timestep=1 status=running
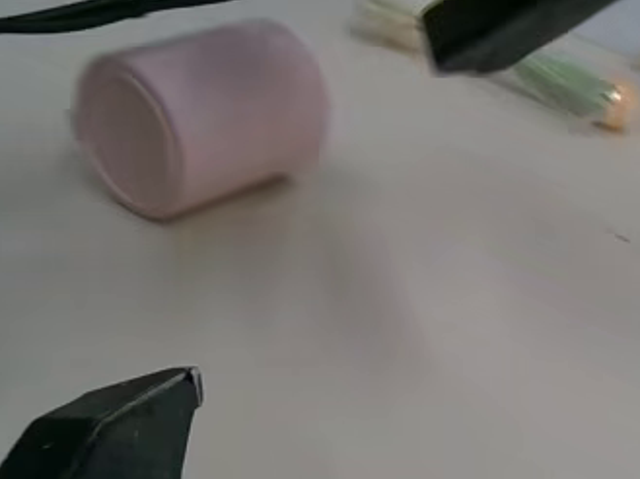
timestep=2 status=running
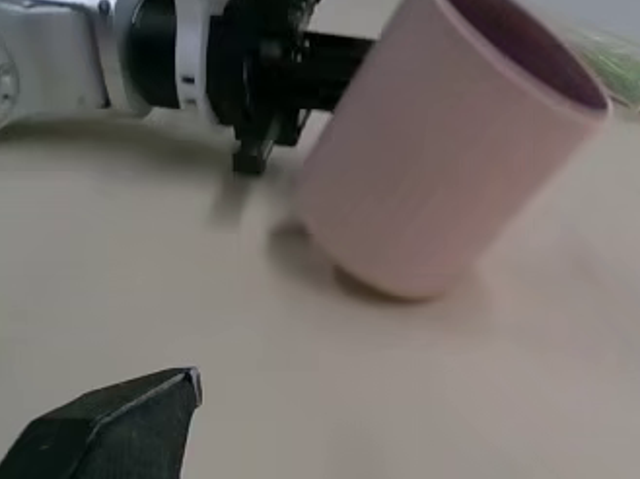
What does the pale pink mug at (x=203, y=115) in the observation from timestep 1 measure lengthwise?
About 12.1 cm.
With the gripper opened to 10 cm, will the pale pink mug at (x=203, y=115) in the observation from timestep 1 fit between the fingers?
Yes.
